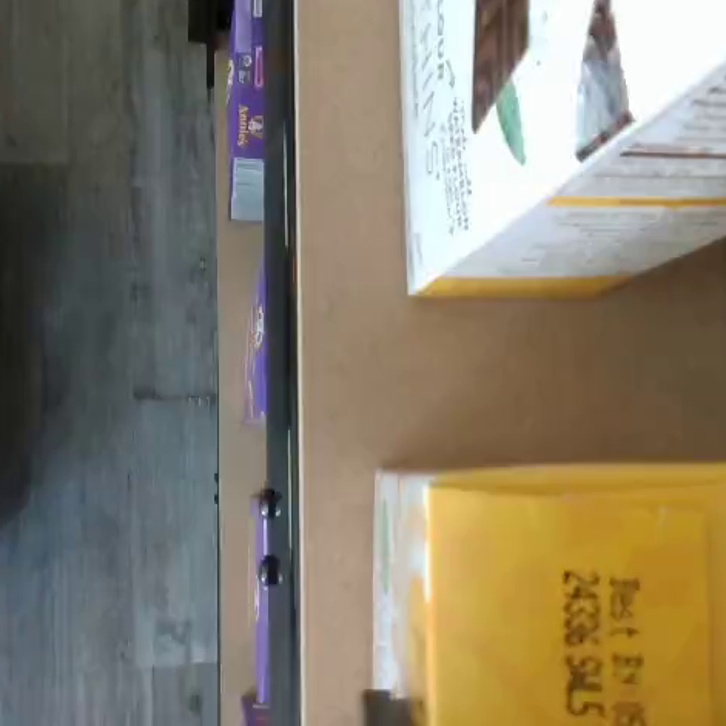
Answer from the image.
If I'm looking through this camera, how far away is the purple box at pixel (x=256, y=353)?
approx. 74.3 cm
